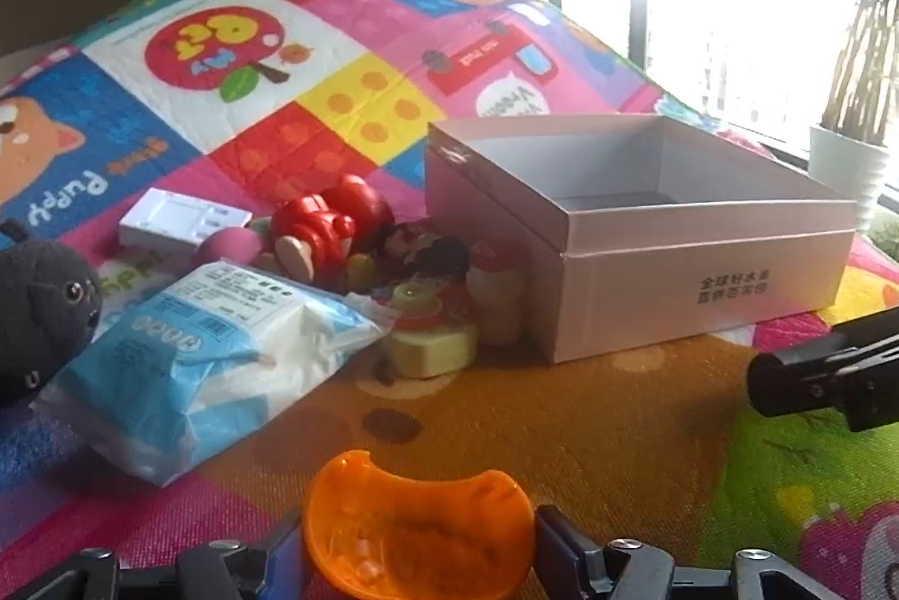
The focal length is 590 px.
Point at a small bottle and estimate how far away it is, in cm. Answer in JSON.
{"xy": [496, 279], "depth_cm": 24.5}
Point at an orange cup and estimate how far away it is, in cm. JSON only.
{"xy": [434, 549], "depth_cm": 13.5}
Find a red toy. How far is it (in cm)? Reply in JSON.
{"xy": [311, 236], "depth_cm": 28.8}
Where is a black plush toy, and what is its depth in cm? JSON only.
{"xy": [23, 311], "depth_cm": 21.9}
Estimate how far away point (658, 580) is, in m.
0.09
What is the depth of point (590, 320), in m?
0.24
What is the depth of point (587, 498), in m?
0.19
